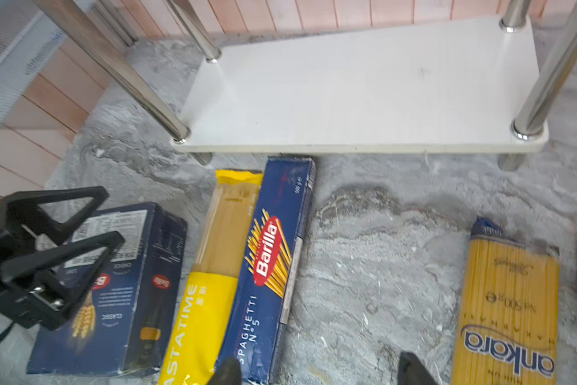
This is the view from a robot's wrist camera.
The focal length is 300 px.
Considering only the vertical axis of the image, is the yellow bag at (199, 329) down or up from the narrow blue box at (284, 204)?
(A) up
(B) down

B

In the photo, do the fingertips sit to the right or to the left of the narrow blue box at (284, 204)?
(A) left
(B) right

B

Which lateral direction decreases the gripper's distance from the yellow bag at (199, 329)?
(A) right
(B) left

B

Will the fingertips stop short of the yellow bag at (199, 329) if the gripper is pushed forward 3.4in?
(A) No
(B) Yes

B

